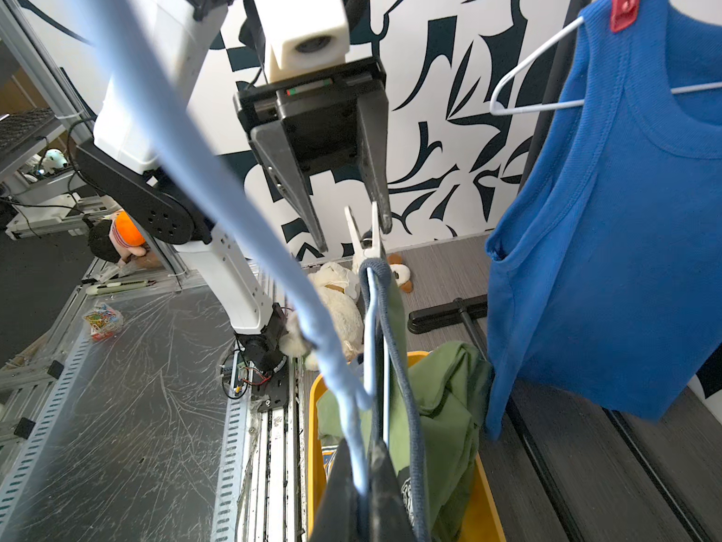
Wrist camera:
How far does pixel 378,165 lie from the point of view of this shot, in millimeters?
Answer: 211 mm
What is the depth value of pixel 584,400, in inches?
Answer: 21 in
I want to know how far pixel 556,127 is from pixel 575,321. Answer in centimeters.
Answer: 24 cm
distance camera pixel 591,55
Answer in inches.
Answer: 8 in
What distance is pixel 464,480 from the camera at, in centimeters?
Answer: 44 cm
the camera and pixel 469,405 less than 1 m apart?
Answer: yes
